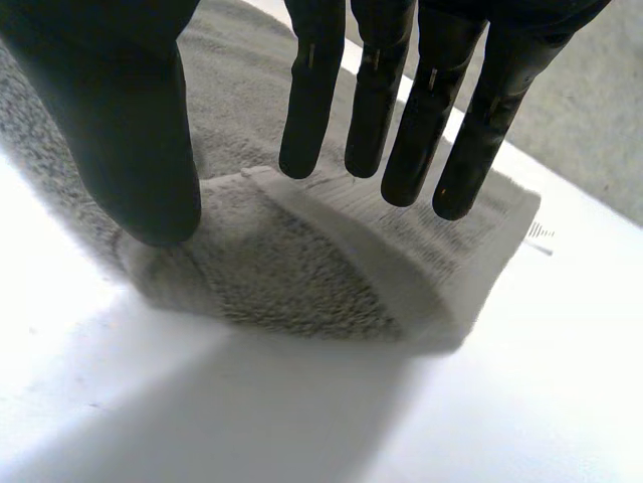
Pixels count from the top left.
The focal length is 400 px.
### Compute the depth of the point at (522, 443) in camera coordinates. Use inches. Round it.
That's 6 inches.

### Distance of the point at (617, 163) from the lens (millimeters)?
Roughly 500 millimeters.

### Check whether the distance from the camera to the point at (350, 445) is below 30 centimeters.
yes

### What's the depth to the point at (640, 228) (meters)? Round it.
About 0.50 meters from the camera.

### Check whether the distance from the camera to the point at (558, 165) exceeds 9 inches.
yes

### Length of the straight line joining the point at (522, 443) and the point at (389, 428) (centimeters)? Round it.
Around 6 centimeters.

